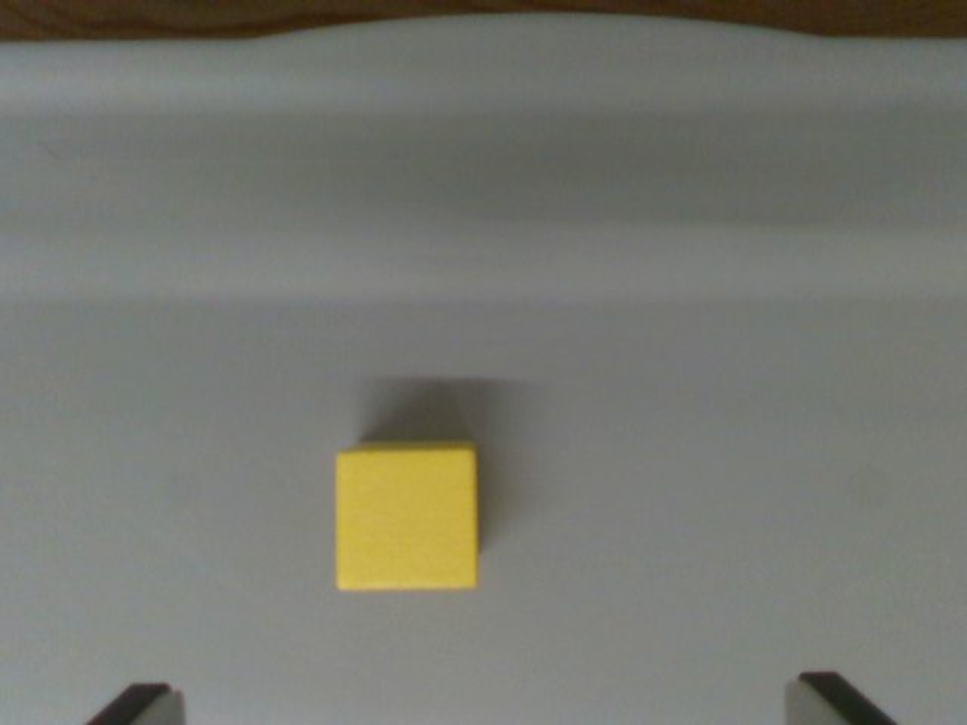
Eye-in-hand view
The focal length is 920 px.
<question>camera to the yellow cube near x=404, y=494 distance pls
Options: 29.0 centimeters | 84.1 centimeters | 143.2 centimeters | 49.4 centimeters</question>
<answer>29.0 centimeters</answer>
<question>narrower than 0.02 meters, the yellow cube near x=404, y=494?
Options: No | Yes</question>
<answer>No</answer>
